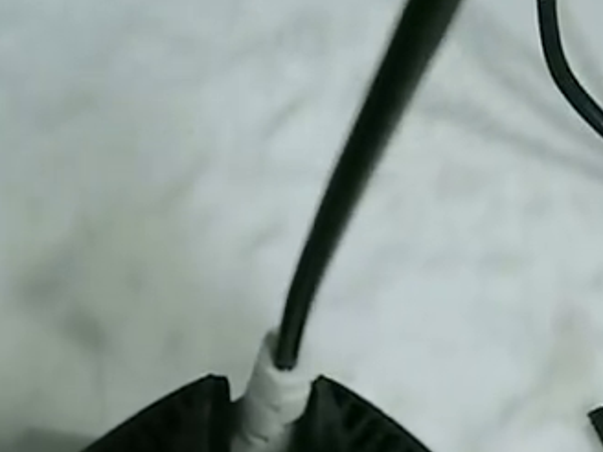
Query: Need to know how much deeper pixel (x=267, y=0) is than pixel (x=328, y=344).
A) 2.8 cm
B) 7.4 cm
C) 4.6 cm
Result: C
Query: Need to know how much deeper pixel (x=592, y=144) is than pixel (x=186, y=271).
A) 8.1 cm
B) 3.7 cm
Result: B
Query: Please estimate how far pixel (x=328, y=344) lies from pixel (x=267, y=0).
A) 9.8 cm
B) 6.0 cm
C) 3.7 cm
Result: A
Query: Pixel (x=15, y=214) is how far from the camera?
A) 10.4 cm
B) 18.4 cm
C) 3.3 cm
D) 5.9 cm
Result: B
Query: Distance of pixel (x=280, y=158) from the lens?
A) 10.1 cm
B) 40.6 cm
C) 20.2 cm
D) 81.3 cm
Result: C
Query: What distance separates pixel (x=280, y=158) from pixel (x=186, y=271)?
A) 6.9 cm
B) 22.8 cm
C) 12.5 cm
D) 3.8 cm
Result: D
Query: What's the depth to pixel (x=594, y=118)?
A) 12.7 cm
B) 20.9 cm
Result: B
